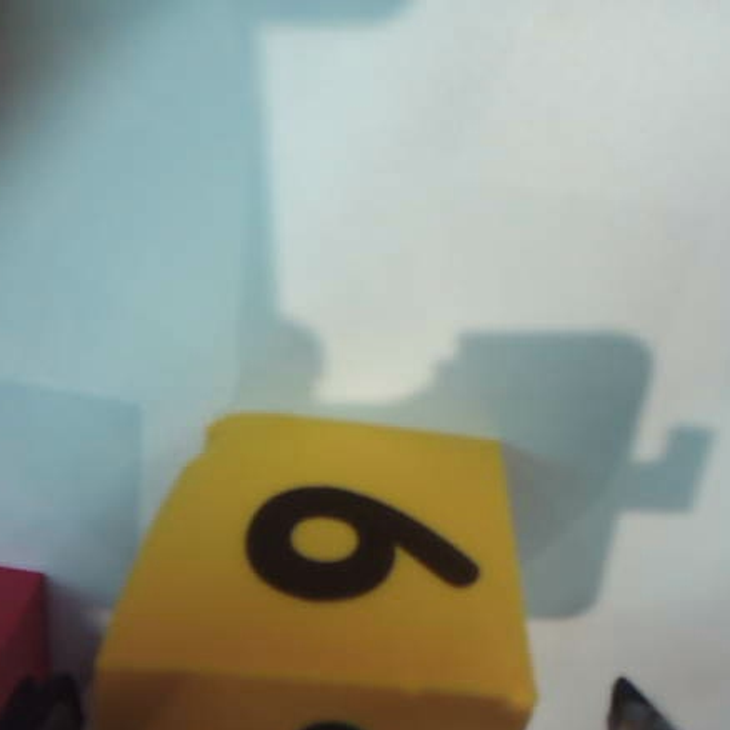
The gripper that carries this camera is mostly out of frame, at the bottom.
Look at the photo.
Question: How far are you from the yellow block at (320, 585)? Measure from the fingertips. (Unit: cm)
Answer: 1.6cm

